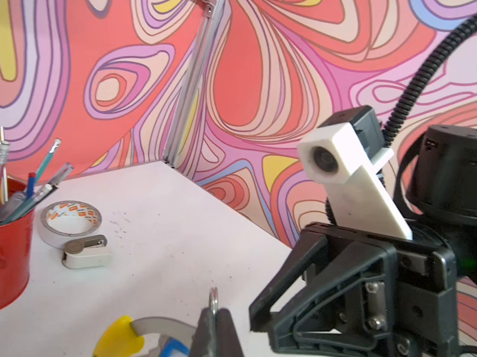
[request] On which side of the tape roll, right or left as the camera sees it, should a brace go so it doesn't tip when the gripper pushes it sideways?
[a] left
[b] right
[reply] a
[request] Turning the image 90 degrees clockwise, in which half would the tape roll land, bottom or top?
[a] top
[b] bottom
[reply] a
